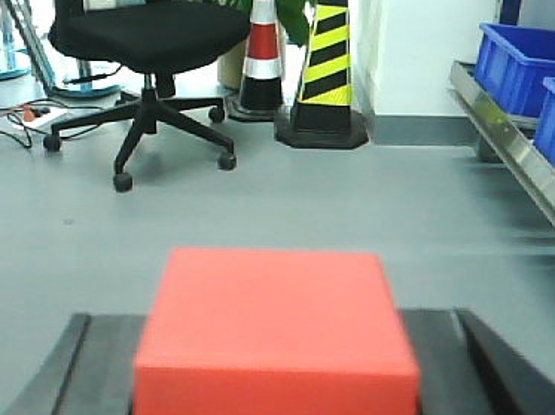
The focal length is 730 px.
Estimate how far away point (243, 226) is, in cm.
207.4
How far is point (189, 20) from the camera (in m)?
2.320
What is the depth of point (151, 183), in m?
2.305
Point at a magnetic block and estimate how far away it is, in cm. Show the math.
Pixel: (277, 385)
Endpoints: (134, 394), (417, 394)
Span in pixels = 417 - 134 = 283 px
Physical span: about 3.3 cm
Depth = focal length * physical span / span in pixels = 730 * 3.3 / 283 = 8.5 cm
